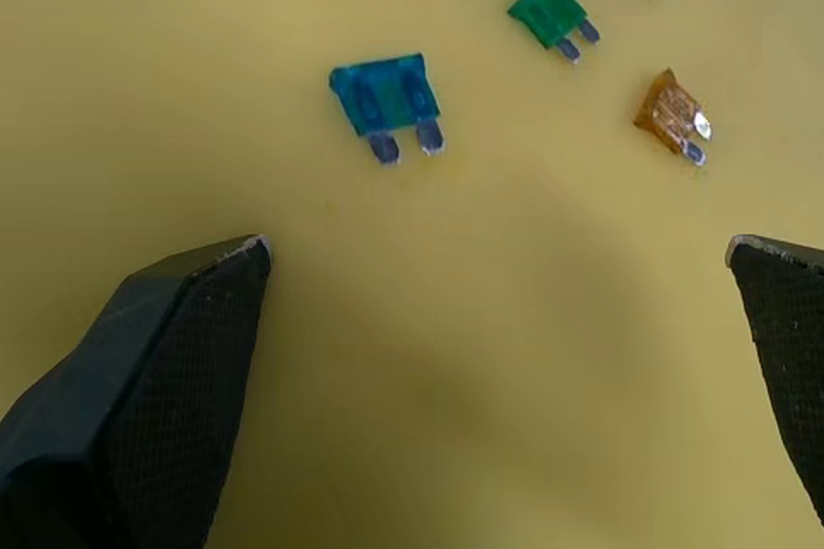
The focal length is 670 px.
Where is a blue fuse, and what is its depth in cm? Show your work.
Position in the image: (387, 94)
Endpoints: (376, 62), (398, 158)
Apparent size = √((398 − 376)² + (158 − 62)²) = 98 px
Real size ≈ 1.9 cm
Distance from the camera = focal length × real size / apparent size = 670 × 1.9 / 98 = 13.0 cm
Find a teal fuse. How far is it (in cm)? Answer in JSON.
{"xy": [549, 11], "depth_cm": 15.3}
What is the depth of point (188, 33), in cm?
11.5
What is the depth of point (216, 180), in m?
0.107
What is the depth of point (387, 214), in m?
0.115
